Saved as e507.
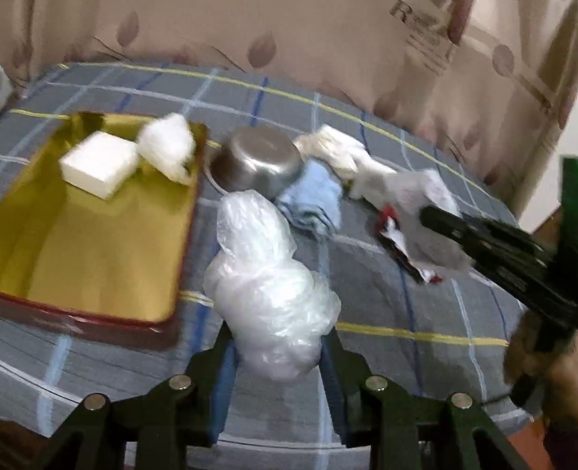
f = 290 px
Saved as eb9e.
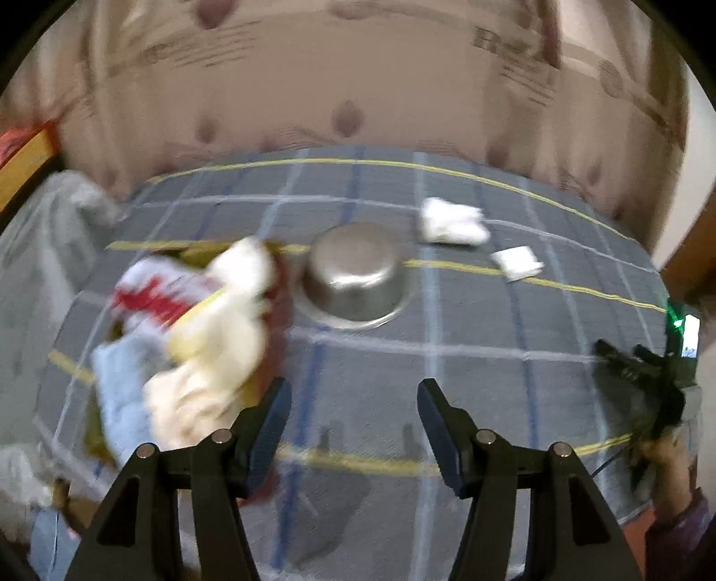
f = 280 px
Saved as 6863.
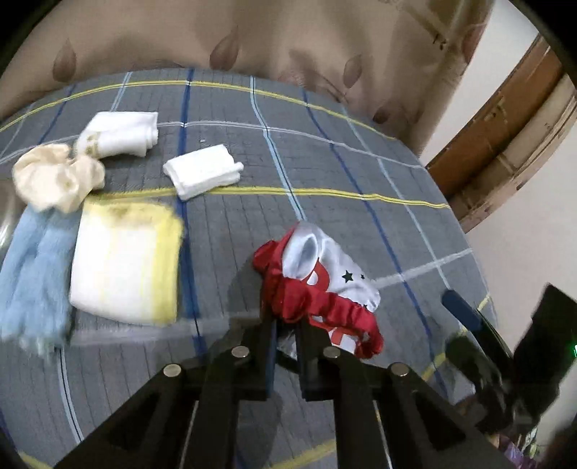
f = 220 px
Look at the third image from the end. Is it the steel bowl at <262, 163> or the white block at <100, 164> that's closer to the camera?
the white block
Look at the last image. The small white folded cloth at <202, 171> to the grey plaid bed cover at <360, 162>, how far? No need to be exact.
247 millimetres
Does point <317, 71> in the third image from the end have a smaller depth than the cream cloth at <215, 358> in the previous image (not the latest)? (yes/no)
no
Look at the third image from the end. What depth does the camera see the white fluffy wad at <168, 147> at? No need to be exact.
258 millimetres
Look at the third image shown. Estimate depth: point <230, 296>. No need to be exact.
147 millimetres
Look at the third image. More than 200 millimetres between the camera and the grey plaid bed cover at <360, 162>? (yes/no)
yes
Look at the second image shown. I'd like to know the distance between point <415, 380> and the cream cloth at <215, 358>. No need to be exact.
167 millimetres
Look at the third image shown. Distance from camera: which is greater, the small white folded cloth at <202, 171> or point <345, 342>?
the small white folded cloth at <202, 171>
